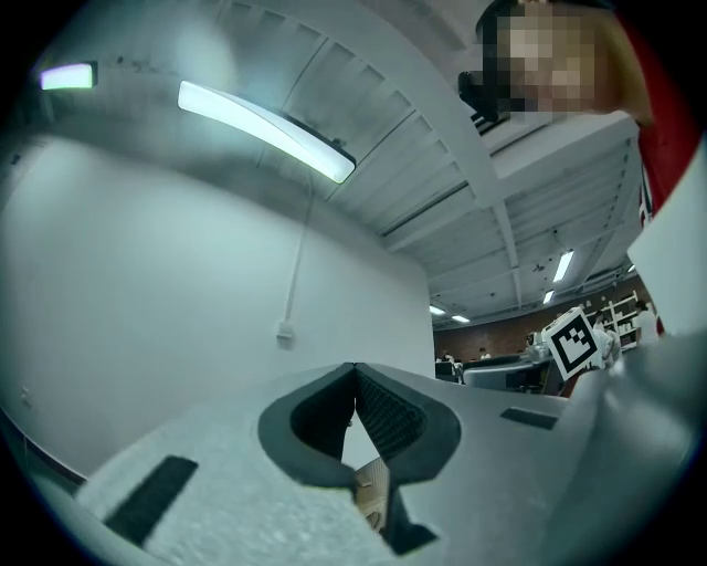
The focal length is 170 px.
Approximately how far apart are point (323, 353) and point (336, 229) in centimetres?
117.9

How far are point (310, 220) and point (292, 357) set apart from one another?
1176mm

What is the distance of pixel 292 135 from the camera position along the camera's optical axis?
2.477 feet

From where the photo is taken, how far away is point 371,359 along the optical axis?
1.406 m

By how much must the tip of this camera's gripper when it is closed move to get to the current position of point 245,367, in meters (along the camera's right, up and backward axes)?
(-0.639, -0.442, -0.689)

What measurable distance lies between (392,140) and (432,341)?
2.423 m

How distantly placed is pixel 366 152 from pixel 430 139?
0.540 m

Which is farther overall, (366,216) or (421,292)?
(421,292)

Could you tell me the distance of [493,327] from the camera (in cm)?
503.9

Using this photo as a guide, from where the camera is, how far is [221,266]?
0.882m

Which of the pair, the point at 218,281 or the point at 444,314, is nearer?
the point at 218,281

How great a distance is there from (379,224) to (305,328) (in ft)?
5.021

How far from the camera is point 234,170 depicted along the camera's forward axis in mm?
1095

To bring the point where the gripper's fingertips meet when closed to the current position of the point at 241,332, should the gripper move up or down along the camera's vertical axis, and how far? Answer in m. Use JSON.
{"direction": "down", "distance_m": 0.244}

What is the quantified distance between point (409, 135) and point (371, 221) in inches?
41.66

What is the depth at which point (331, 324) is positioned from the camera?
1.273m

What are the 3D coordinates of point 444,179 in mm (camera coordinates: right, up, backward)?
(873, 1000, -1357)

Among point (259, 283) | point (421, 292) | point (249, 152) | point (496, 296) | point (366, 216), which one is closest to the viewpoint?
point (259, 283)

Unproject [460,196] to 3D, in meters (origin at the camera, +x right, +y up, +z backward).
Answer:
(1.108, 0.908, -1.472)

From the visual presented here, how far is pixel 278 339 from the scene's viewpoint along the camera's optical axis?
98.4cm

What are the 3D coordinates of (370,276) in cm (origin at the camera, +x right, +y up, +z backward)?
(16.7, 5.5, -176.3)

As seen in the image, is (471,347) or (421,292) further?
(471,347)

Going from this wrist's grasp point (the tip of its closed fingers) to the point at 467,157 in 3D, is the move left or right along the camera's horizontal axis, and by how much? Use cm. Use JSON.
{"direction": "right", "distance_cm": 82.2}

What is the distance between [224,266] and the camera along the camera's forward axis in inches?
35.26

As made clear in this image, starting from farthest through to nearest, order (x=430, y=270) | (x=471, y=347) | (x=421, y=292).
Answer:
(x=471, y=347), (x=430, y=270), (x=421, y=292)

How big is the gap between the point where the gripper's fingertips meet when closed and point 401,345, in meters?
1.813

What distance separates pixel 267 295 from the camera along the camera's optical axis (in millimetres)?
1032
